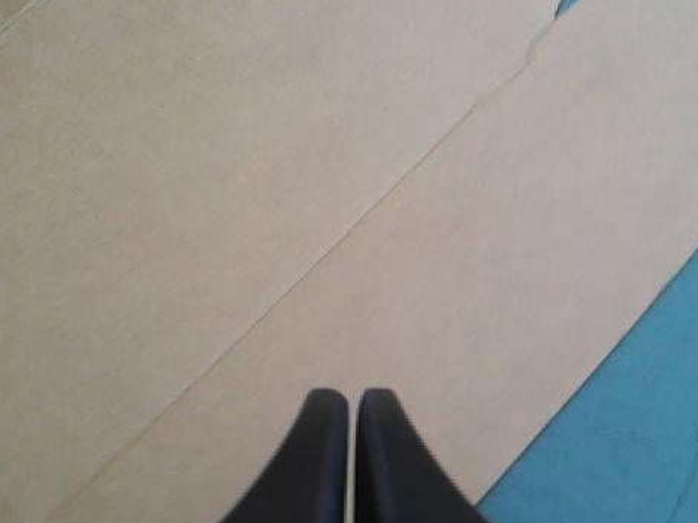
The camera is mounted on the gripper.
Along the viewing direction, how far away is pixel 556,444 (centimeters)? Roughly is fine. The depth is 24 centimeters.
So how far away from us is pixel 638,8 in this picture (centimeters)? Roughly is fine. It's 31 centimeters away.
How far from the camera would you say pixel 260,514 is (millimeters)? 82 millimeters or so.
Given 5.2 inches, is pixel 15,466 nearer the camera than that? No.
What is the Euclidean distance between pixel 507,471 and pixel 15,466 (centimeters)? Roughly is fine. 16 centimeters
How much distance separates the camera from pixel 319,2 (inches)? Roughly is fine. Looks like 13 inches.
